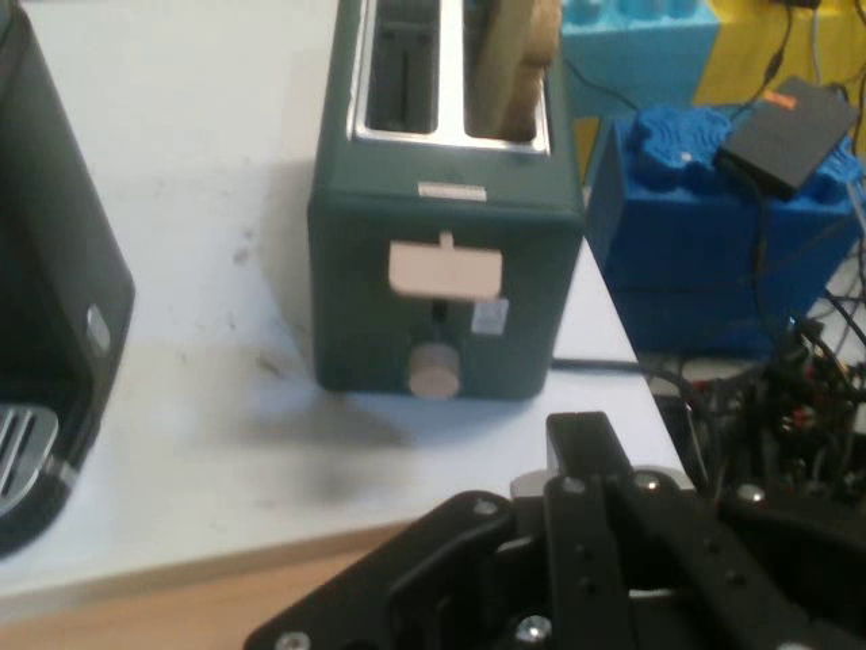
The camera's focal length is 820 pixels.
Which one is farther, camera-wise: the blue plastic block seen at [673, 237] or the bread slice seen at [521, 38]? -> blue plastic block
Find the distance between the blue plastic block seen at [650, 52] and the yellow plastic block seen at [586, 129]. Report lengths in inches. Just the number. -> 6.1
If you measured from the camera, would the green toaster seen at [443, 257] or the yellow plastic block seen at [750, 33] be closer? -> green toaster
